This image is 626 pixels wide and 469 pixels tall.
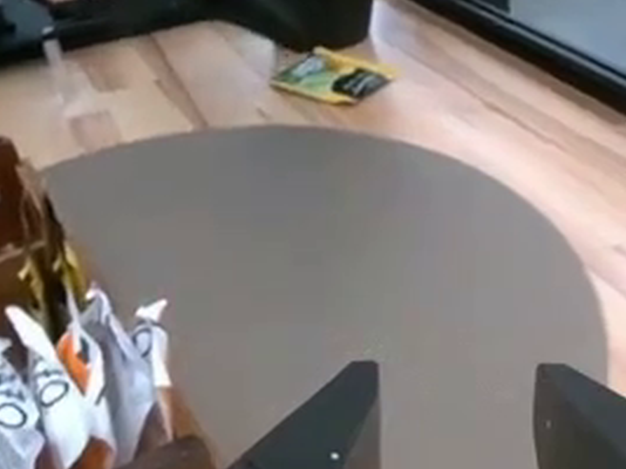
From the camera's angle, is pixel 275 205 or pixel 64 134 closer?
pixel 275 205

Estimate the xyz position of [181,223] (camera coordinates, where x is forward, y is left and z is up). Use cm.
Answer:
(44.1, 7.2, 0.5)

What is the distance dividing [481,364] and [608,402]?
0.24m

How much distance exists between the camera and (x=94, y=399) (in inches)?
8.86

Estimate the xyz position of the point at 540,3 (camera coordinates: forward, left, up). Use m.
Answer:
(2.992, -0.911, 0.919)

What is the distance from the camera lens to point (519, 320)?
1.134 feet

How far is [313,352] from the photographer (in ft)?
1.13

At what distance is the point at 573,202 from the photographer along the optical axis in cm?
41.8

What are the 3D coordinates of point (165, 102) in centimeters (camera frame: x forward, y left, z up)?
(57.7, 10.6, 9.6)

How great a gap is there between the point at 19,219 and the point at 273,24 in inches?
7.51

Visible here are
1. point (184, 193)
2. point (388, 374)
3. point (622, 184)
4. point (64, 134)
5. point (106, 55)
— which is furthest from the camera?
point (106, 55)

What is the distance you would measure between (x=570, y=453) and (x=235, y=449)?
23.3cm

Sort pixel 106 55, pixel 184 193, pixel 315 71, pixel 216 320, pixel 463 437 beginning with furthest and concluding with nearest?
pixel 106 55
pixel 315 71
pixel 184 193
pixel 216 320
pixel 463 437

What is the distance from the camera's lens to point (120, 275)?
0.41 meters

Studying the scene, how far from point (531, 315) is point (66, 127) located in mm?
358

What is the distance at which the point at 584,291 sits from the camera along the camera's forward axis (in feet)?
1.17

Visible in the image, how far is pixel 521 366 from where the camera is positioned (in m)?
0.32

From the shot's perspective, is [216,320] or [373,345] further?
[216,320]

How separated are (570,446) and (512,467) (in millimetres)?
208

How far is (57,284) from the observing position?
0.28 meters

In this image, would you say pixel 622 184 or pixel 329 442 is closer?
pixel 329 442

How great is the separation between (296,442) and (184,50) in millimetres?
614

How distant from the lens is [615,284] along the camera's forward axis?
359mm
